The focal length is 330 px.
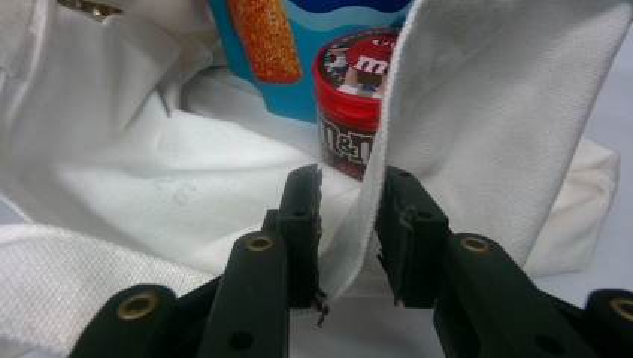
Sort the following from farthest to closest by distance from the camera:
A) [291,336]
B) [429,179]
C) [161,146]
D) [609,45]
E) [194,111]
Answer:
[194,111], [161,146], [291,336], [429,179], [609,45]

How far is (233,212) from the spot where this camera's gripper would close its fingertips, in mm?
56

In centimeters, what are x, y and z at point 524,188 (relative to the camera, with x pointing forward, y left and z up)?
(11.3, -7.3, -0.4)

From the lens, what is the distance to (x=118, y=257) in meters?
0.092

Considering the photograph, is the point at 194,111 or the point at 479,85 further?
the point at 194,111

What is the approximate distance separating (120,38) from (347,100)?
15.4 centimetres

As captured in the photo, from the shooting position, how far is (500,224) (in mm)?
99

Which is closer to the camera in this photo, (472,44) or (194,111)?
(472,44)

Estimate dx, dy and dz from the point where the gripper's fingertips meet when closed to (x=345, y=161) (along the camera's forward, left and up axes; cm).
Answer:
(5.2, -0.6, 1.5)

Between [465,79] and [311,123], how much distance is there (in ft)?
0.509

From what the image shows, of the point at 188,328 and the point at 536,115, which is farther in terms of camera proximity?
the point at 536,115

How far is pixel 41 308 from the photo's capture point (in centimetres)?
8.1

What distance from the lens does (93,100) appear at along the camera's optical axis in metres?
0.184

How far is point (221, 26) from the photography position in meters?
0.247

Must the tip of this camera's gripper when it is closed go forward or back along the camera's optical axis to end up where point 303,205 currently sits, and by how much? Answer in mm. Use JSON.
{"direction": "back", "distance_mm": 33}

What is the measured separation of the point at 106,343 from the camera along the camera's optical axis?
49 millimetres

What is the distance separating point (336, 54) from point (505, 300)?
13.0cm

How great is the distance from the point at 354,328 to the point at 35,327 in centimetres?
11.5

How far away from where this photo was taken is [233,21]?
0.742 feet

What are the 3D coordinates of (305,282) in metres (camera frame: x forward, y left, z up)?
(0.078, 0.003, -0.025)

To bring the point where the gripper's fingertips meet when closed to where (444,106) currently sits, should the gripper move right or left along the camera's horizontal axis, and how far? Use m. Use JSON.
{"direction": "right", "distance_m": 0.030}

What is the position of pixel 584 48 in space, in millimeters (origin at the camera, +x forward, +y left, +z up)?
(88, -73, 36)

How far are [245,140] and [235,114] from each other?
104mm

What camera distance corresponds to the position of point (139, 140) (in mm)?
197

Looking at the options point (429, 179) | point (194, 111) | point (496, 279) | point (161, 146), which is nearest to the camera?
point (496, 279)

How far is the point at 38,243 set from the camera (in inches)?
3.42

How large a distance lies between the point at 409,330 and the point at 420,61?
11.7 cm
